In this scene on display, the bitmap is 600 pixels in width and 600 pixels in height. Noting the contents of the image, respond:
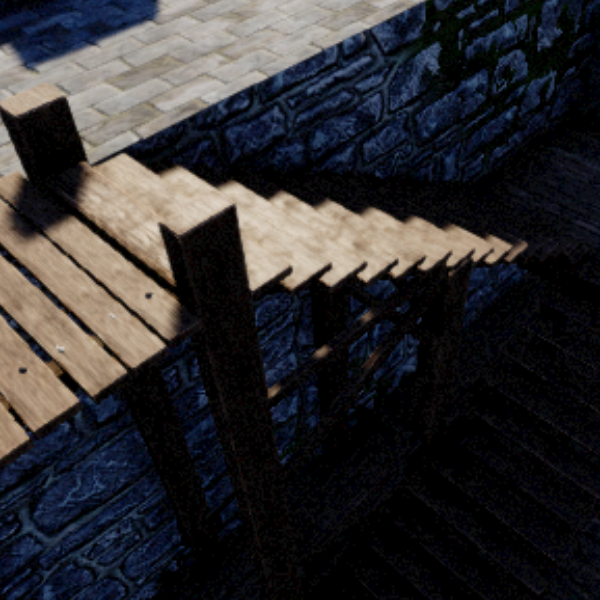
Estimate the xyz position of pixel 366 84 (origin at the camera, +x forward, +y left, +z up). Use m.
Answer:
(6.40, -0.64, 2.06)

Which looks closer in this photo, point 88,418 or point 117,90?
point 117,90

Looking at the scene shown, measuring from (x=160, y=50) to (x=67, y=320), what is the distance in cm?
345

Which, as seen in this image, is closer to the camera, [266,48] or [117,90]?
[117,90]

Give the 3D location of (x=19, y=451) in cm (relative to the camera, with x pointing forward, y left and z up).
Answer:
(293, 123, -67)

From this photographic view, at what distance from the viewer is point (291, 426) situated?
8.72m

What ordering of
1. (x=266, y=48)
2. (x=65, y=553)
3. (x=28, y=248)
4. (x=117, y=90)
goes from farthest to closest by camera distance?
(x=65, y=553) > (x=266, y=48) > (x=117, y=90) > (x=28, y=248)

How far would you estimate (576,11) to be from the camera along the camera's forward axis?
339 inches

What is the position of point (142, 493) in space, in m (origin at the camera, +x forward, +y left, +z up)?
(7.10, 1.68, -2.07)

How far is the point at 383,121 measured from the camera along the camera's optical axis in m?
6.87

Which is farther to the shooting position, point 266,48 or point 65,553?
point 65,553

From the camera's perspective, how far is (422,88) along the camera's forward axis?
278 inches

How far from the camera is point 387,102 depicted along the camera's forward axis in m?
6.77

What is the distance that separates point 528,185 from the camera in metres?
8.94

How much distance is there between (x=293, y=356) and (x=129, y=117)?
359 centimetres

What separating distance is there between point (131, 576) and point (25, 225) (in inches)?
207

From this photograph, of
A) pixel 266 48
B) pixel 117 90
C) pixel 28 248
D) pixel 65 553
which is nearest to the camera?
pixel 28 248

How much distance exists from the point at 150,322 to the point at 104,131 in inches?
91.6

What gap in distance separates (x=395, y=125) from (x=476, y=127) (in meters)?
1.72

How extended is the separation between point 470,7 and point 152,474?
594 centimetres

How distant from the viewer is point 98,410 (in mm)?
6007

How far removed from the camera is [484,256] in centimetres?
579

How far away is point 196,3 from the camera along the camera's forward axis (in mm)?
6780
